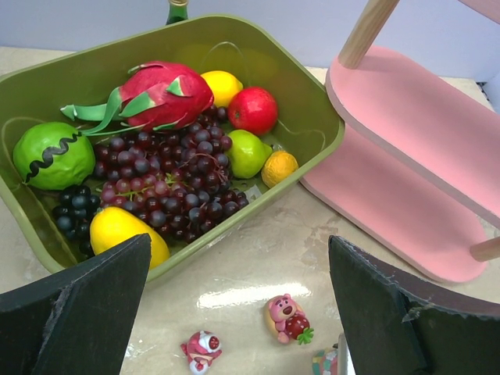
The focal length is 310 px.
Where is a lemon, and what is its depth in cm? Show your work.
Position in the image: (224, 85)
Endpoints: (217, 70), (231, 99)
Size in the image = sqrt((231 - 217)^2 + (99 - 70)^2) = 32 px
Physical size: about 5.4 cm
Distance from the camera = focal length * physical size / size in the image = 310 * 5.4 / 32 = 52.3 cm
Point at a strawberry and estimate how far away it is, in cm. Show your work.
Position in the image: (298, 327)
Endpoints: (288, 318), (310, 340)
Size in the image = sqrt((310 - 288)^2 + (340 - 318)^2) = 31 px
Physical size: about 3.7 cm
Distance from the camera = focal length * physical size / size in the image = 310 * 3.7 / 31 = 37.0 cm
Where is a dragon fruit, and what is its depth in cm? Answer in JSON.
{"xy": [166, 95], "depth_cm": 38.2}
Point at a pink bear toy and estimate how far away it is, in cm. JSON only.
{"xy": [201, 349], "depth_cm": 34.1}
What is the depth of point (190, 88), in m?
0.397
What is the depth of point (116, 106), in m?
0.392
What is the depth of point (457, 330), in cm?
5.5
